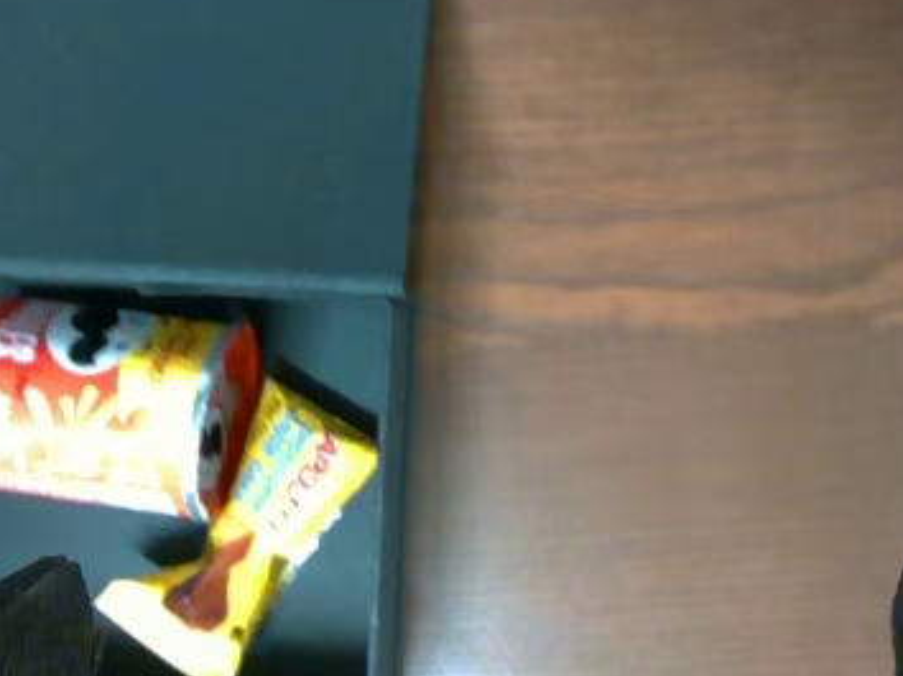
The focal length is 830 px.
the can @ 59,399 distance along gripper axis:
5.9 inches
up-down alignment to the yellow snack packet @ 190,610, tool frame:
Down: 5.9 inches
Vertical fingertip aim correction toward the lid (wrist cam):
Up
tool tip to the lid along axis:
8.1 inches
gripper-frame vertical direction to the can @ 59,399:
Down
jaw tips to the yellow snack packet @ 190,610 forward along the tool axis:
6.1 inches
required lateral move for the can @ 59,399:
Left
